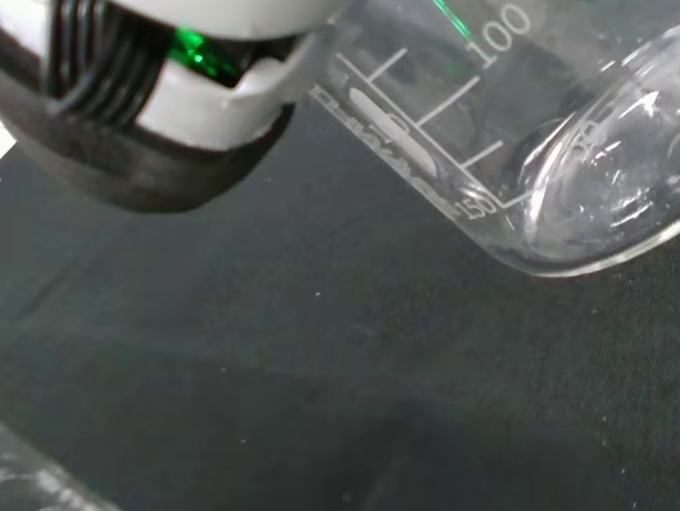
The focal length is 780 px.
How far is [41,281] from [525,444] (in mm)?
289

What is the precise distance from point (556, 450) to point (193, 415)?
4.93 inches

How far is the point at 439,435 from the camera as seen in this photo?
197 mm

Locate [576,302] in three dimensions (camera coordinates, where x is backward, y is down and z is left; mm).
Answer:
(-204, 12, -62)

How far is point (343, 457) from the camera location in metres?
0.210

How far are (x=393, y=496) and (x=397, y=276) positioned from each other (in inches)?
3.09

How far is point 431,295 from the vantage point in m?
0.236

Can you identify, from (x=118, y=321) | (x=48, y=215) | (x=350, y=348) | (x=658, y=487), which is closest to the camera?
(x=658, y=487)

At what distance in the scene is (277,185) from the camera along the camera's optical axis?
13.33 inches

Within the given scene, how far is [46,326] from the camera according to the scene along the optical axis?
1.178 feet

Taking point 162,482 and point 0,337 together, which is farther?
point 0,337

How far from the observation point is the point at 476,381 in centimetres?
20.3

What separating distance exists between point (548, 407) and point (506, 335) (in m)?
0.028

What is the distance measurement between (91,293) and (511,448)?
0.768 ft

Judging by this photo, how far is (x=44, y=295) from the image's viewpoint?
383 mm

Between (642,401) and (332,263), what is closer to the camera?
(642,401)

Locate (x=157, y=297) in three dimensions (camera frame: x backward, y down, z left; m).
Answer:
(-0.325, 0.017, 0.075)

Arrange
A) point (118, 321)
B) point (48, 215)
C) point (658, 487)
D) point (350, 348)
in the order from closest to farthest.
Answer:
point (658, 487) → point (350, 348) → point (118, 321) → point (48, 215)

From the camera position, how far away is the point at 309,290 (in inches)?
10.66

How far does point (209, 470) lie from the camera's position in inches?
9.22

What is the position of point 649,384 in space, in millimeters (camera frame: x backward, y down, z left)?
(-176, 29, -70)

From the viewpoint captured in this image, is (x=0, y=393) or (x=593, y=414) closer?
(x=593, y=414)

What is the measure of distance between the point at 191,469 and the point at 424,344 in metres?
0.080
